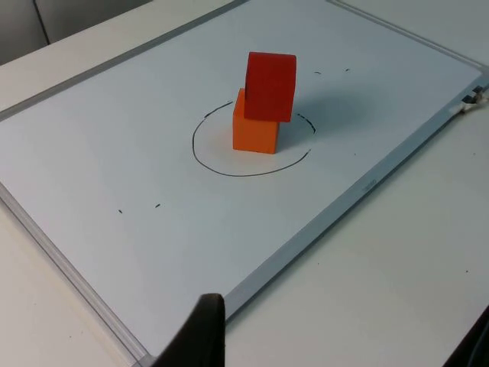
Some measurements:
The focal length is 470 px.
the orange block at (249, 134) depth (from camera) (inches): 20.3
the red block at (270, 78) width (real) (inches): 1.9
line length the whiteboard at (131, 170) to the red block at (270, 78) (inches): 7.2
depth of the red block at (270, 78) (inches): 18.4
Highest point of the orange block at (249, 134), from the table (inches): 2.3
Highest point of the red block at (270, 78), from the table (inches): 4.3
